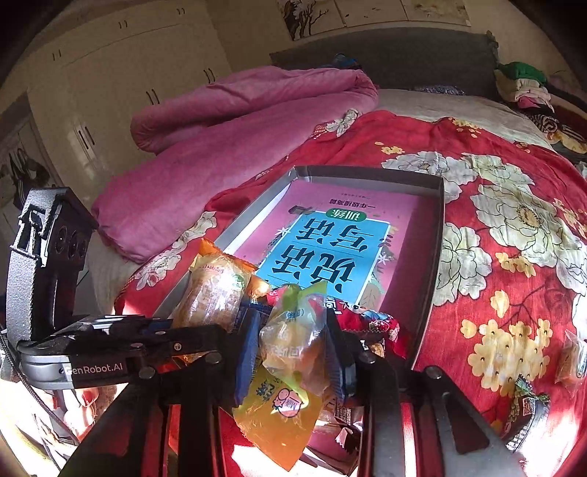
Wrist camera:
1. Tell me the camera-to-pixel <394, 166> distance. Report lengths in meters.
0.313 m
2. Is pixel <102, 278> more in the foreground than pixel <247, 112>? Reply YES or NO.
YES
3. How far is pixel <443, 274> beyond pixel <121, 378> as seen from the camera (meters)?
0.101 m
